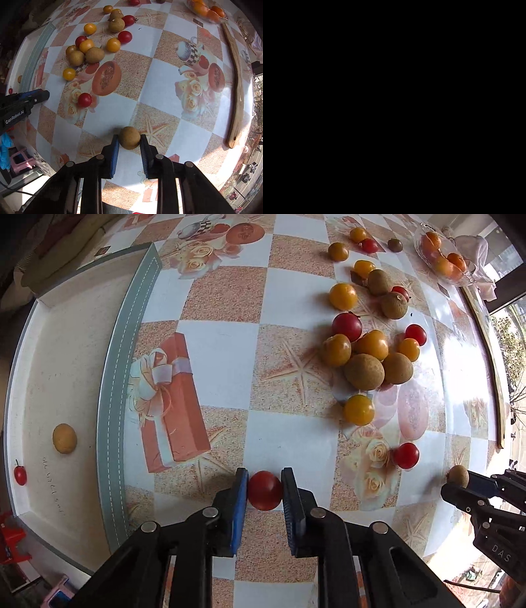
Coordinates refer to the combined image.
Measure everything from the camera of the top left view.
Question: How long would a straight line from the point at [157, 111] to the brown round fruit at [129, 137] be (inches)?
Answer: around 1.9 in

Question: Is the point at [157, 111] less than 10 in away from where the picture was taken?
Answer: yep

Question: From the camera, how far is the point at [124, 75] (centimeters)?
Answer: around 13.1 cm

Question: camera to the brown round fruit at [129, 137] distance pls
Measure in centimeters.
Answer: around 10.8 cm

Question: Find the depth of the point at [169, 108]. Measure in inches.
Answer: around 4.9 in

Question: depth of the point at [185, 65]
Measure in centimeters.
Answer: around 11.8 cm

